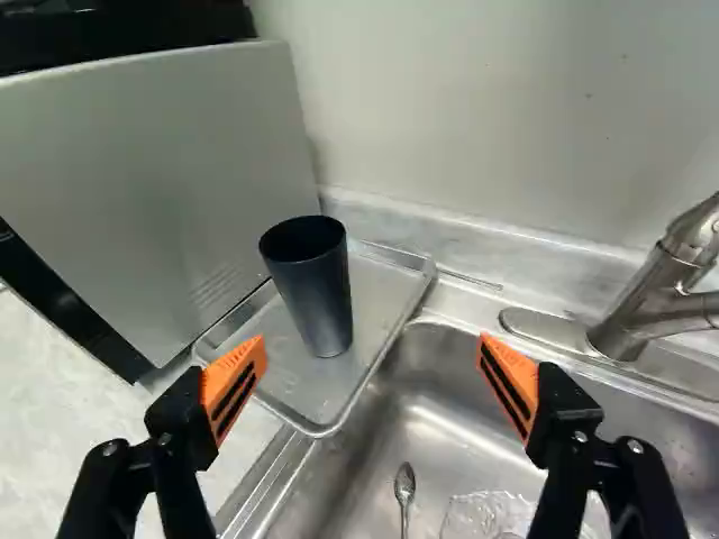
- What's the 3D distance point (216, 381) to the small metal spoon seen at (404, 487) in inches?
= 16.4
- What's the 3D distance point (203, 335) to point (595, 133) in inches?
= 21.7
- What's the 3D distance point (390, 480) to point (94, 503) in inches?
= 17.3
- What's the 3D distance point (270, 341) to point (170, 272) in inches?
= 5.8
- Tell me the distance from the camera to the small metal spoon seen at (404, 487). Measure in inches.
= 16.6
